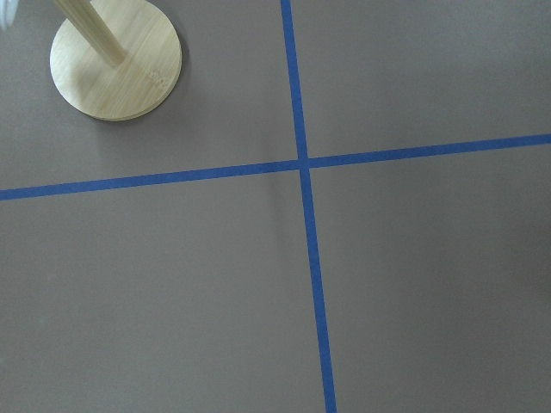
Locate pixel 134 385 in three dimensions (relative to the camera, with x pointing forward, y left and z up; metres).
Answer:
(0.372, 0.131, -0.165)

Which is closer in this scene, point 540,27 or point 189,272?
point 189,272

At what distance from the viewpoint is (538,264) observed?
1.274 feet

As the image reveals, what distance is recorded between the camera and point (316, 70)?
40.3 centimetres

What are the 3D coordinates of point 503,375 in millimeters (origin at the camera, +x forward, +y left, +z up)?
(378, -215, -158)

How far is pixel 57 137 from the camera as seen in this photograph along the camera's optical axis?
1.291 feet

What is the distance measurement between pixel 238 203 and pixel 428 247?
0.189 m

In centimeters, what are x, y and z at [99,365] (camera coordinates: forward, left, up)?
(37.4, 16.5, -14.6)

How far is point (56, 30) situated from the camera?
40.4 cm

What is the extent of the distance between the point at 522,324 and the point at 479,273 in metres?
0.063

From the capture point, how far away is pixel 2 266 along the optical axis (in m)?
0.381

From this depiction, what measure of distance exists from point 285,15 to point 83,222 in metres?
0.287

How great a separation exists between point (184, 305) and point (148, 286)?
0.129 feet

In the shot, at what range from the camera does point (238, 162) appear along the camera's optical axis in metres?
0.394

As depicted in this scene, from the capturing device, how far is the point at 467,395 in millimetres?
376

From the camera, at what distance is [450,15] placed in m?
0.411

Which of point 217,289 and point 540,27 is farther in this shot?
point 540,27

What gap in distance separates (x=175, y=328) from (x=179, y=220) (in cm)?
10.2

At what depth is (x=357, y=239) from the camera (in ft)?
1.273

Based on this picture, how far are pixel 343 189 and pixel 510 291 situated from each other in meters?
0.189
